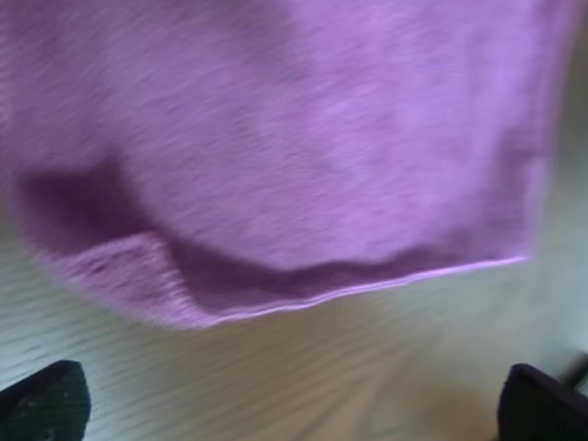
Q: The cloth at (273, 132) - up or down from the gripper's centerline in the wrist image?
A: up
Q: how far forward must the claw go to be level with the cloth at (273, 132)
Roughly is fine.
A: 4 inches
